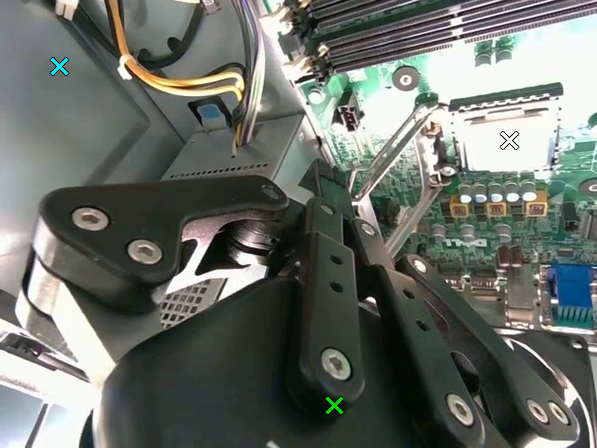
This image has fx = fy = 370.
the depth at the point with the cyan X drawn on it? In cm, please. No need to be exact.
18 cm.
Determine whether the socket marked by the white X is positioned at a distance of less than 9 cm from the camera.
No.
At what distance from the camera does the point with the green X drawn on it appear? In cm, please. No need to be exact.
6 cm.
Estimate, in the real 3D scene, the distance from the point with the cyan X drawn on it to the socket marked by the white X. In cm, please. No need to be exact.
22 cm.
